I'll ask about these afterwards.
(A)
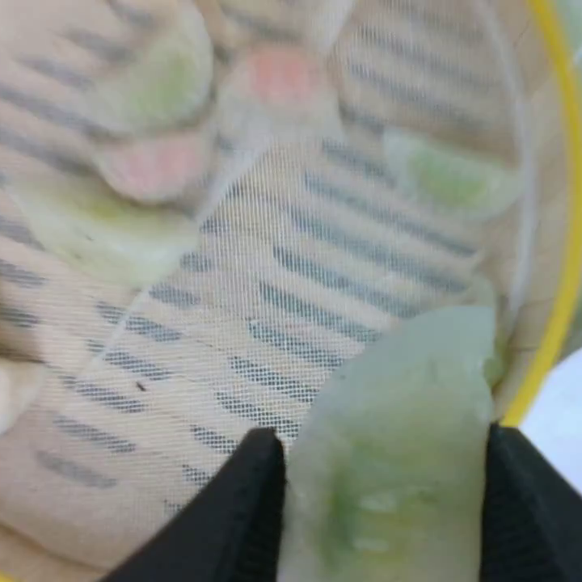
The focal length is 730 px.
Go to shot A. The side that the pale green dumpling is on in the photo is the left.
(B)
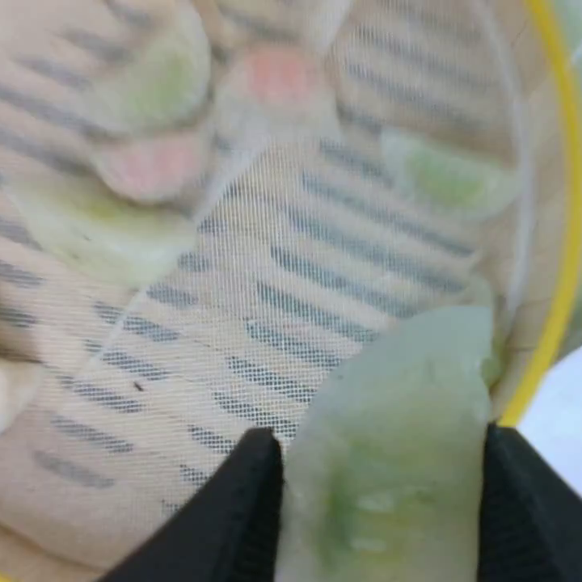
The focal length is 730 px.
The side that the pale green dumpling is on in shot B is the left.
